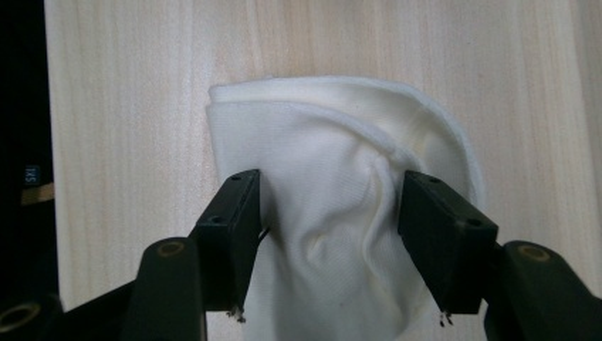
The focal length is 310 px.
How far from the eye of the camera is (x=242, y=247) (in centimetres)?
6.7

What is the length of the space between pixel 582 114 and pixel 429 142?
0.075m

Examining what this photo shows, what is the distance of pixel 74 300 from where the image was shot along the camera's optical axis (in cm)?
12.0

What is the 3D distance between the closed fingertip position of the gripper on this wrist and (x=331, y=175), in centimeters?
2.3

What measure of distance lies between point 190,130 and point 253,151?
0.040 metres

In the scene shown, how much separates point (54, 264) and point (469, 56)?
0.912 feet

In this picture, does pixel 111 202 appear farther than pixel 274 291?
Yes

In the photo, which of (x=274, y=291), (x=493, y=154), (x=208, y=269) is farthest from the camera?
(x=493, y=154)

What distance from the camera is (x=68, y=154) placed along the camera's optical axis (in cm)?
12.2

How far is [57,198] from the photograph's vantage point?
0.398 ft

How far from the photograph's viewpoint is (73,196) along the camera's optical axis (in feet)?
0.399

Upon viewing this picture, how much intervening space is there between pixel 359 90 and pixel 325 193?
0.108 feet

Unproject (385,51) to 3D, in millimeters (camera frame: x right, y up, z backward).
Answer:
(33, 47, -121)

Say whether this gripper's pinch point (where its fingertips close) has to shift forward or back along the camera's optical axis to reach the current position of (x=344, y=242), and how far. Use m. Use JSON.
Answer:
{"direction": "back", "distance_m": 0.022}

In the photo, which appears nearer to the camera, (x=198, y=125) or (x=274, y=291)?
(x=274, y=291)

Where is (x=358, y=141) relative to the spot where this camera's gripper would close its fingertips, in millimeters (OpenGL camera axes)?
(8, 15, 21)

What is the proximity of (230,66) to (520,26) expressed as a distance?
0.115m

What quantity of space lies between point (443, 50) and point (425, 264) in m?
0.088

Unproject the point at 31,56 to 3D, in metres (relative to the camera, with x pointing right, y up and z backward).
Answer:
(-0.188, 0.080, -0.215)

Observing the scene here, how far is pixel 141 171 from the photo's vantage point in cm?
12.1

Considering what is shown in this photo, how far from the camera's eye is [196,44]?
0.123 meters

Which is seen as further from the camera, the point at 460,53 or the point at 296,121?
the point at 460,53

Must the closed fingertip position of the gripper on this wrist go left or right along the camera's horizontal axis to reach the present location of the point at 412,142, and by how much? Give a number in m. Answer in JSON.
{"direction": "right", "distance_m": 0.025}

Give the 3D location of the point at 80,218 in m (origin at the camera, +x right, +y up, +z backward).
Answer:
(-0.087, -0.019, -0.121)

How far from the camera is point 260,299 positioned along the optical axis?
0.092 m

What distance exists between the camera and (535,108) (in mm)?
119

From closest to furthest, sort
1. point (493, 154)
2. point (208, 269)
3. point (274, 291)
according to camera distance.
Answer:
point (208, 269) → point (274, 291) → point (493, 154)
